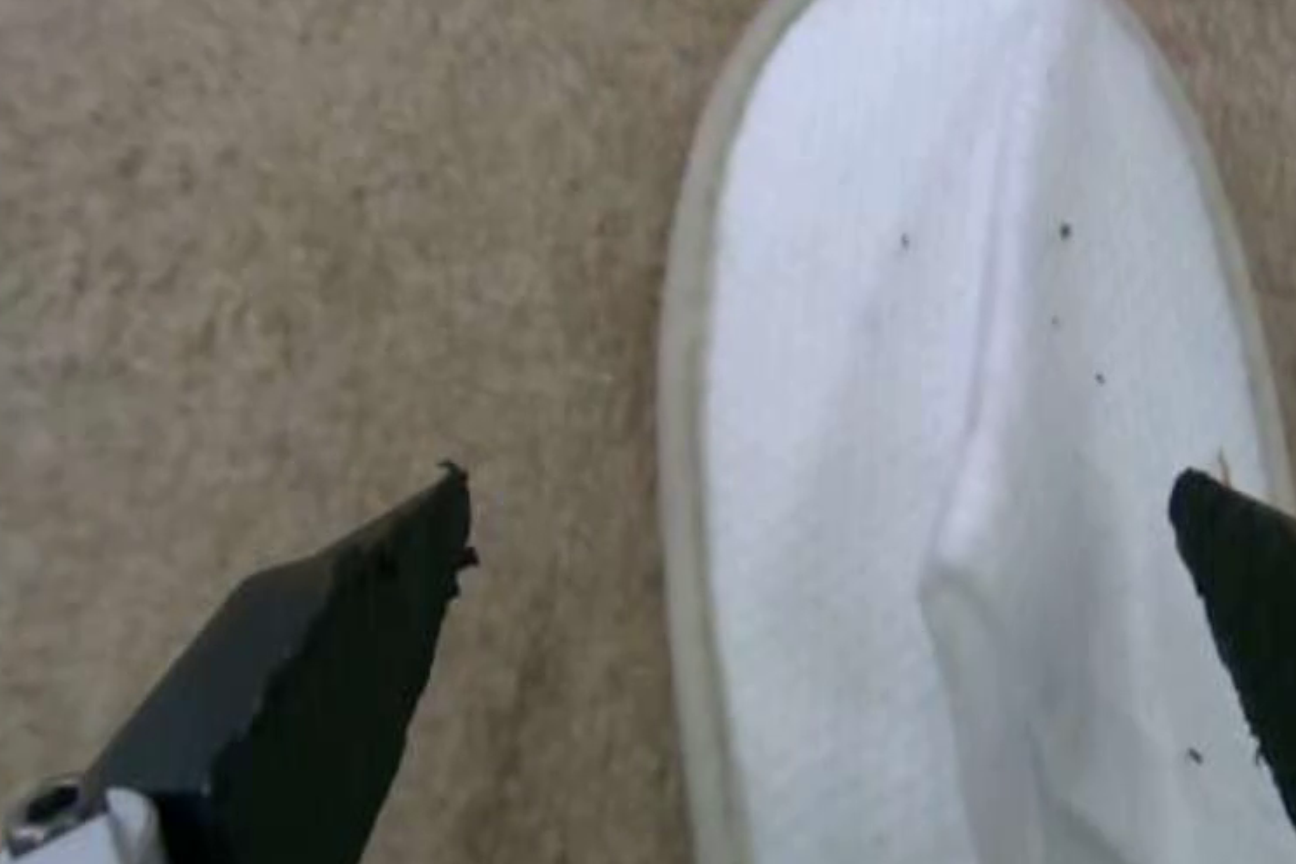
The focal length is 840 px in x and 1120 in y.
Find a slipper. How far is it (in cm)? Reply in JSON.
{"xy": [960, 324], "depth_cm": 14.2}
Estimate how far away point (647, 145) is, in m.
0.172
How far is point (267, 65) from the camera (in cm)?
17.8
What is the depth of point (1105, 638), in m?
0.131
